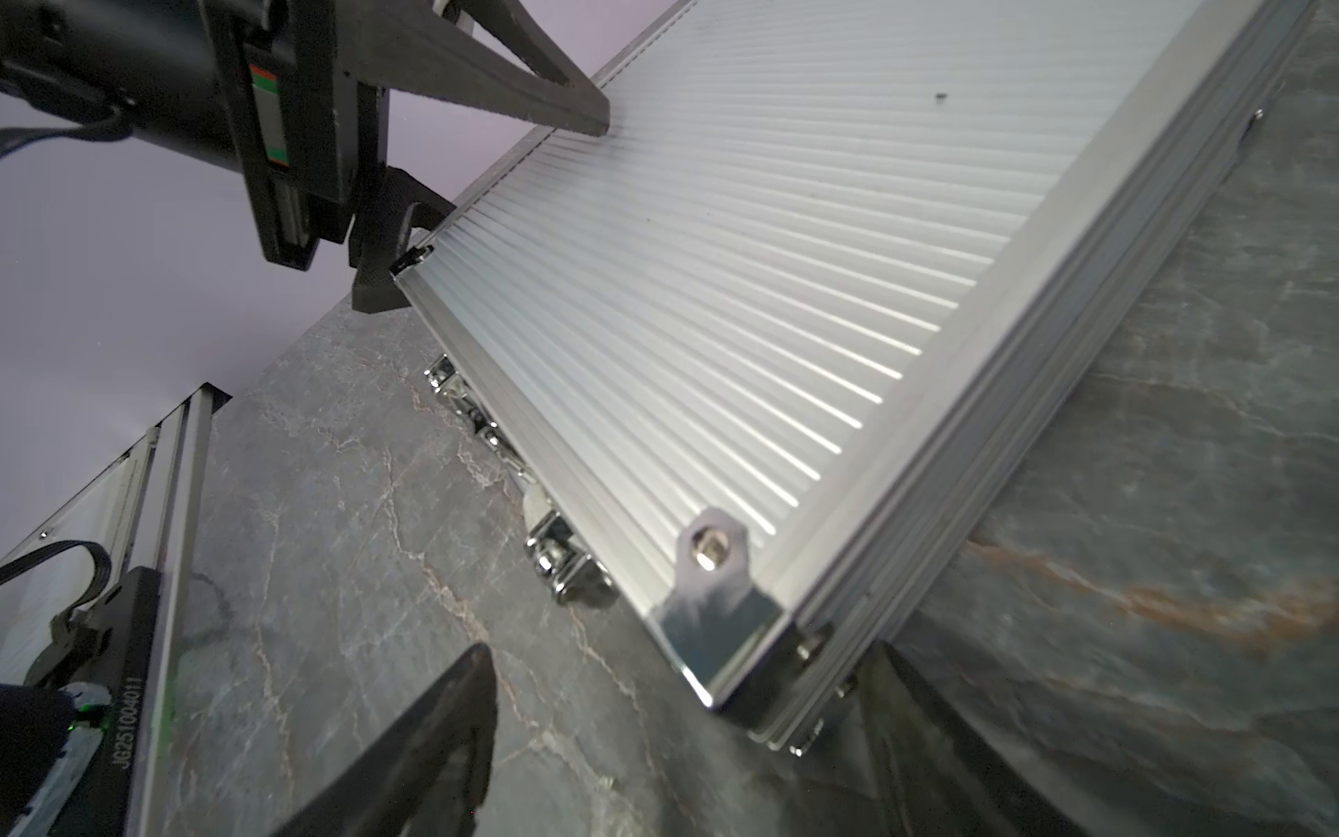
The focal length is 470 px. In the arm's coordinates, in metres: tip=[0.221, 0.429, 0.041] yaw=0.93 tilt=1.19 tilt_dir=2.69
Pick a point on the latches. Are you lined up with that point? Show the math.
Latches: at (566, 566)
Where the gripper would land if lowered straight down: (723, 700)
Offset right in the image: about -0.049 m
Offset up in the image: about 0.038 m
Image right, in the arm's axes = (cos(yaw), sin(yaw)) = (cos(0.93), sin(0.93)) = (0.598, 0.802)
Image up, in the arm's axes = (-sin(yaw), cos(yaw)) = (-0.802, 0.598)
Move = offset right * image right + offset up * image up = -0.049 * (0.598, 0.802) + 0.038 * (-0.802, 0.598) = (-0.060, -0.017) m
Target = tip + move = (0.221, 0.429) + (-0.060, -0.017) = (0.161, 0.412) m
Length of the move = sqrt((-0.060)^2 + (-0.017)^2) = 0.062 m
Lined up (within 0.02 m)? 0.062 >= 0.02, so no
